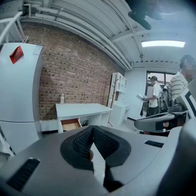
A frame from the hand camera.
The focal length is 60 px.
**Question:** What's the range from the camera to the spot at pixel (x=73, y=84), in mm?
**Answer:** 1220

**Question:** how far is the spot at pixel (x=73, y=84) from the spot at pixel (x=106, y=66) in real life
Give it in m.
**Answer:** 1.369

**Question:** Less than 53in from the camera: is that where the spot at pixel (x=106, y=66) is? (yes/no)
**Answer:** no

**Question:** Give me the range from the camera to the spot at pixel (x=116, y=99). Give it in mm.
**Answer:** 2540

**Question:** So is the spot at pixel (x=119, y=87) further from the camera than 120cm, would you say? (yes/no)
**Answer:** yes

